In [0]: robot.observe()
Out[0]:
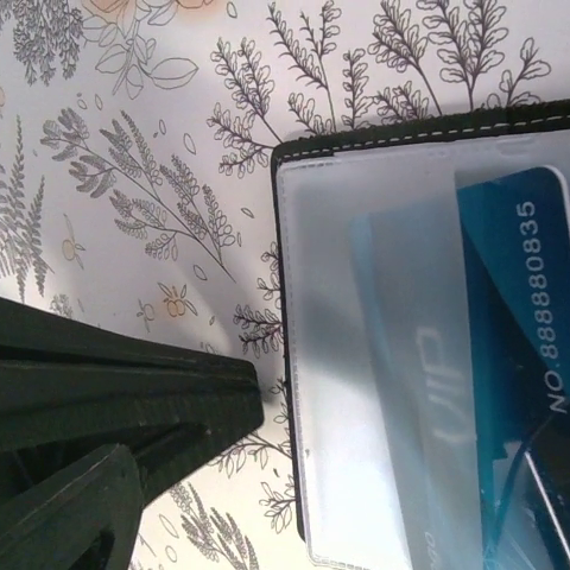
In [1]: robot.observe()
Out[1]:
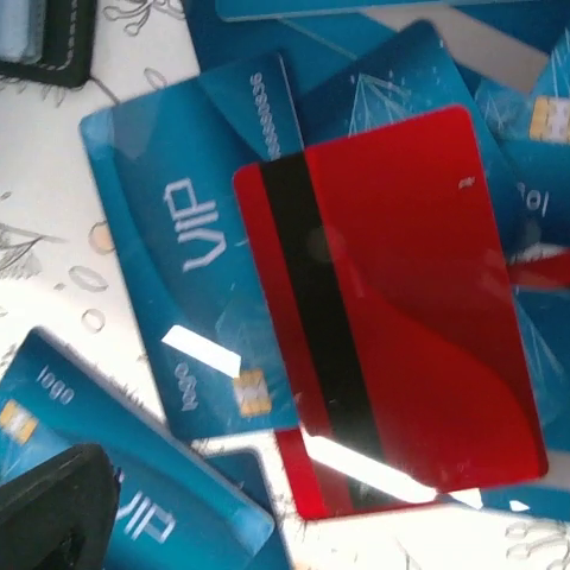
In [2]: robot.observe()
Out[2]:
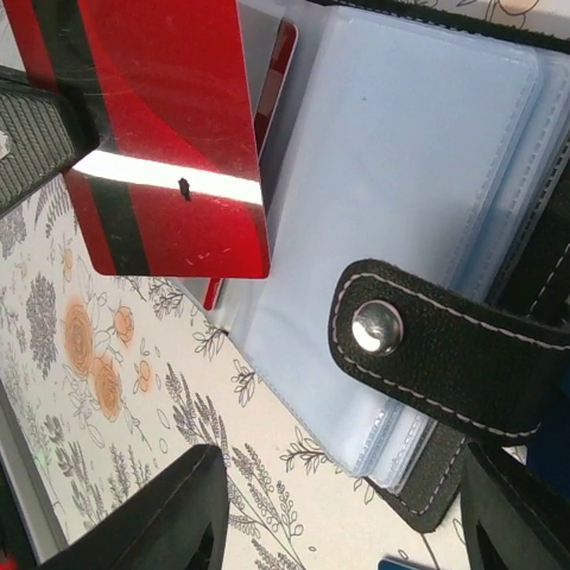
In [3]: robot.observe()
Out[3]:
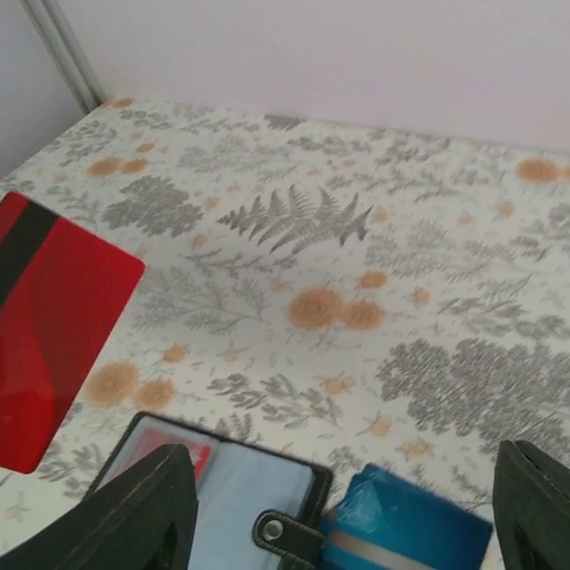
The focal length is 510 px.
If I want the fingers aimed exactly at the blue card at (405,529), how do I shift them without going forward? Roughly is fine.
3 cm right, 19 cm down
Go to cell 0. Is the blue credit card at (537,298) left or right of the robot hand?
right
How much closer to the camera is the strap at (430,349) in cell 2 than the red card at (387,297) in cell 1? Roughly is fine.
3 cm
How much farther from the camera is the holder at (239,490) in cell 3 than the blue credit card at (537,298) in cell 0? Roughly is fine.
24 cm
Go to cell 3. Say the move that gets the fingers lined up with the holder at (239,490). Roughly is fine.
7 cm left, 18 cm down
